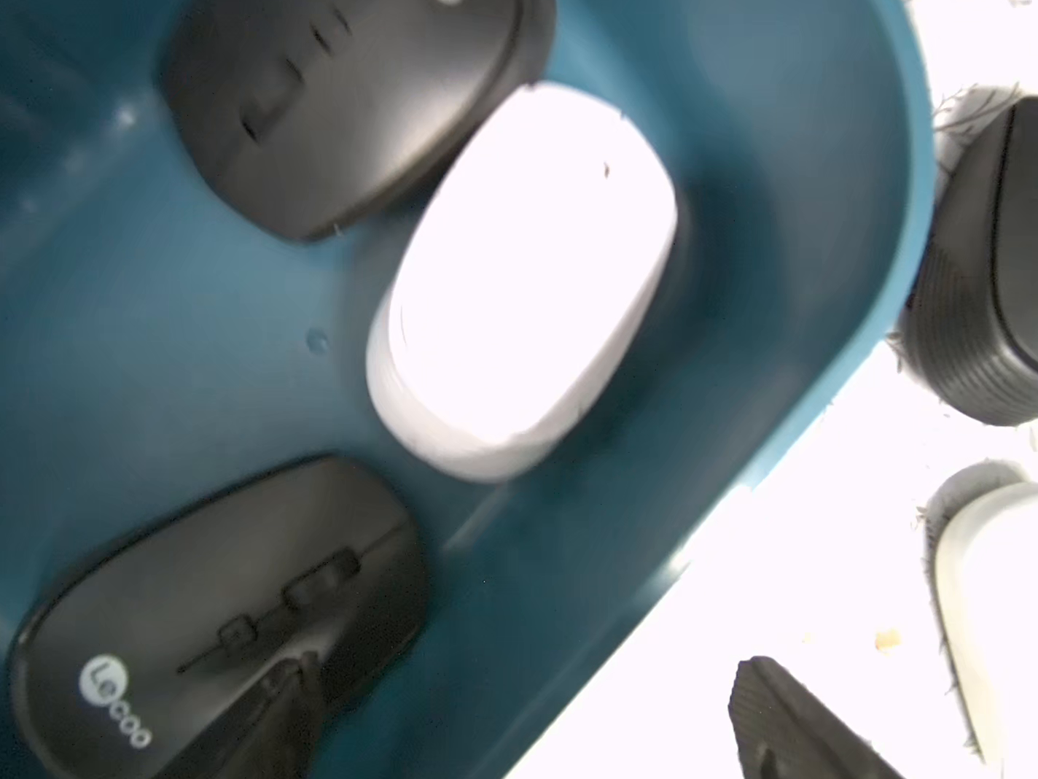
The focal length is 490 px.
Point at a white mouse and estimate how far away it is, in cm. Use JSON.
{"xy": [521, 290], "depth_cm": 11.0}
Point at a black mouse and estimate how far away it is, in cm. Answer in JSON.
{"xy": [1022, 293], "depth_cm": 13.5}
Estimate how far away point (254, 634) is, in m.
0.11
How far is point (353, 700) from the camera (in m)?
0.12
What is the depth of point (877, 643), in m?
0.17
